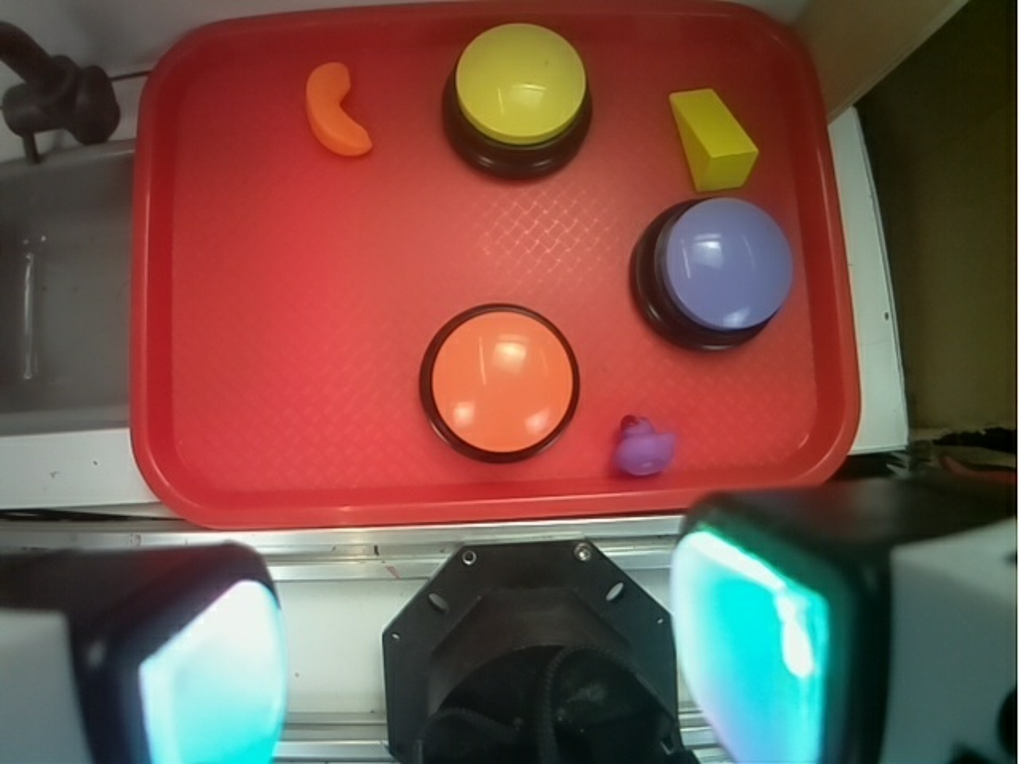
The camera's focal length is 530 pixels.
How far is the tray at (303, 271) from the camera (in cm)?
30.6
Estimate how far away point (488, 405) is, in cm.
26.5
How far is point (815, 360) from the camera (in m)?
0.30
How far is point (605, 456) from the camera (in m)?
0.30
